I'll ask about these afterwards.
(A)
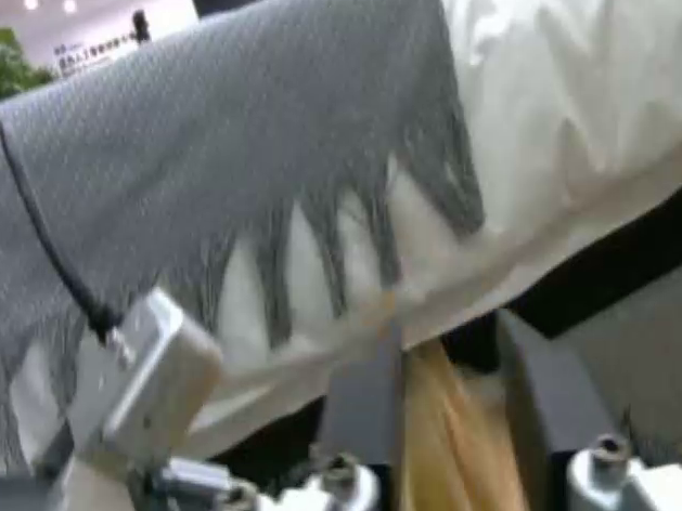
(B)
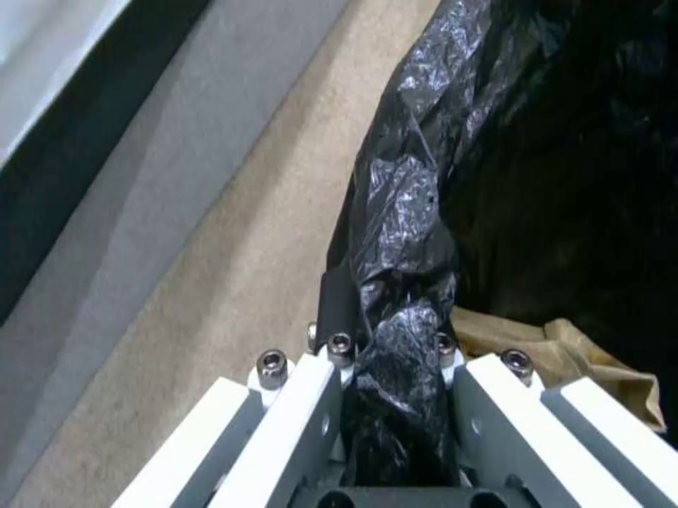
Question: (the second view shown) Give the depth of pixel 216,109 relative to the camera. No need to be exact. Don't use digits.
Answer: four hundred fifty-two millimetres

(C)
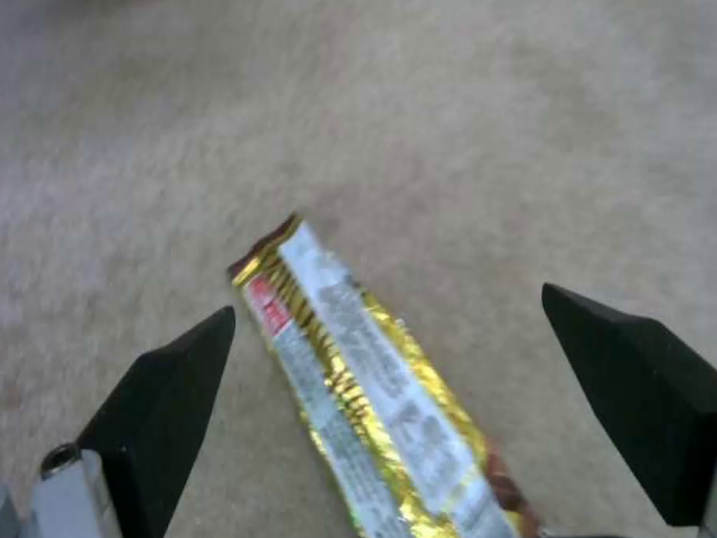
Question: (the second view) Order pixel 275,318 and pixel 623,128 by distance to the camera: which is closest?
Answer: pixel 623,128

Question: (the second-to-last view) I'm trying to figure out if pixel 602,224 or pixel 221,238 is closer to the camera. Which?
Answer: pixel 602,224

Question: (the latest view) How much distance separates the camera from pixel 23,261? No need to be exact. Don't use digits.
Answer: two hundred thirty-eight millimetres

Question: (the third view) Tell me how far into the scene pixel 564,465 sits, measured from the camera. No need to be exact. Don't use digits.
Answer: one hundred ninety-nine millimetres

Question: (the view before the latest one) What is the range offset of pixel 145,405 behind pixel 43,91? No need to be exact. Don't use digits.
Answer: two hundred one millimetres

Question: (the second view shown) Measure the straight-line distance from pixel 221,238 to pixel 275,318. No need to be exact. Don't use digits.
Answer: one hundred twenty-nine millimetres

